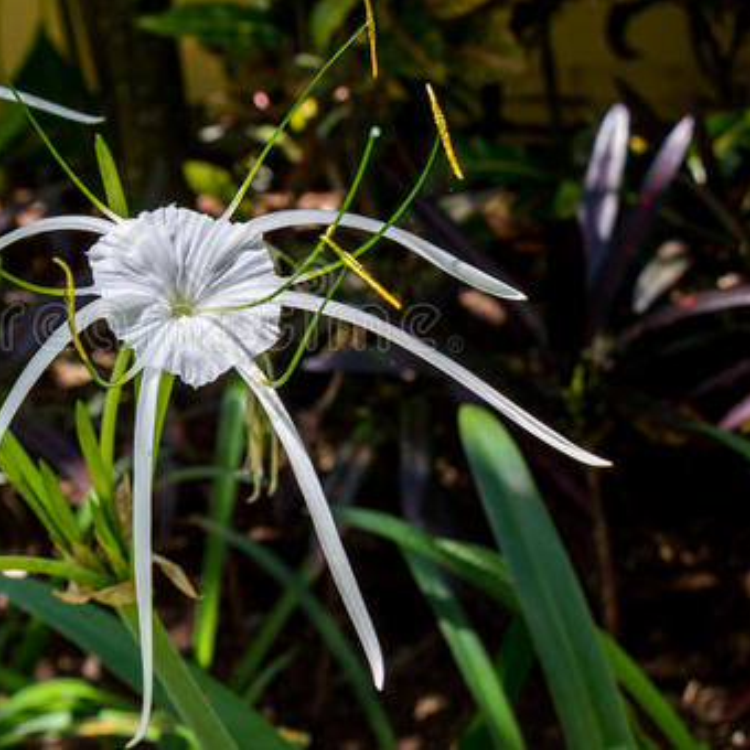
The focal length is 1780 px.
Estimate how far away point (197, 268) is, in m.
0.41
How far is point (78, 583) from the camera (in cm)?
46.7
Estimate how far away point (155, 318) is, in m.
0.40
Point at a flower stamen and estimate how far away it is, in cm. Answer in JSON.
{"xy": [444, 131], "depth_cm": 39.6}
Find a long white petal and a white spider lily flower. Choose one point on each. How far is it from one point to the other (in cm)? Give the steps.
Long white petal: pixel (318, 517), depth: about 38.0 cm
White spider lily flower: pixel (204, 338), depth: about 40.0 cm
Difference in the image plane: about 4.5 cm
Depth difference = 40.0 - 38.0 = 2.0 cm
Straight-line distance = sqrt(difference in the image plane^2 + depth difference^2) = sqrt(4.5^2 + 2.0^2) = 4.9 cm
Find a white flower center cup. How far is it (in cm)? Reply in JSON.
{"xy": [188, 292], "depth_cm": 41.0}
